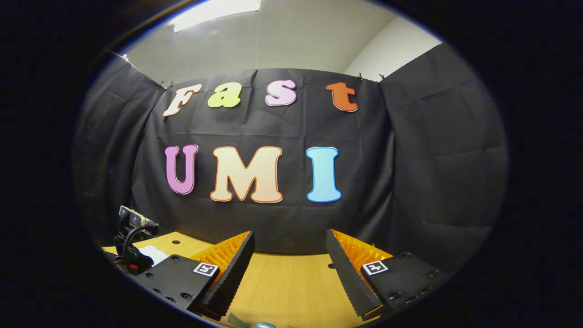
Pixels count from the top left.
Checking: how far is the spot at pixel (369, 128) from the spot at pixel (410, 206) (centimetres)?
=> about 56 cm
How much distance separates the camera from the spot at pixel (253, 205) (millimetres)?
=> about 694 mm
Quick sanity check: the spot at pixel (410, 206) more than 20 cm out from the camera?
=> yep
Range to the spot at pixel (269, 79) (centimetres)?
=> about 83 cm
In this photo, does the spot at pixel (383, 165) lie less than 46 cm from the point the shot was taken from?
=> nope
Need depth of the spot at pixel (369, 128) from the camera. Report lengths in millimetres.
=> about 751 mm
